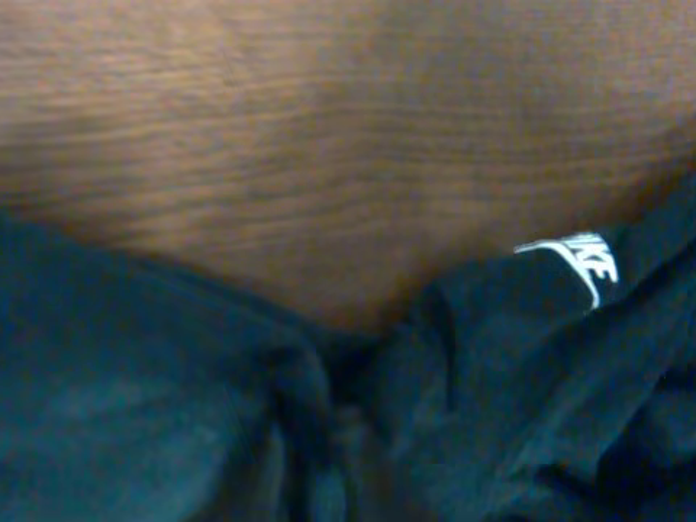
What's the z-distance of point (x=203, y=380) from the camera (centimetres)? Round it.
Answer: about 15 cm
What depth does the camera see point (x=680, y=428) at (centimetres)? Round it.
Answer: about 19 cm
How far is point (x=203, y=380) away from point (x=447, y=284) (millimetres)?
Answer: about 90 mm
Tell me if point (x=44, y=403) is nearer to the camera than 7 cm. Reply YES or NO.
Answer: NO
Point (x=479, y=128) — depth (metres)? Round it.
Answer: about 0.18 m
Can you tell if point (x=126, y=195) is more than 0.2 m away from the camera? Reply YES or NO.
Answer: NO
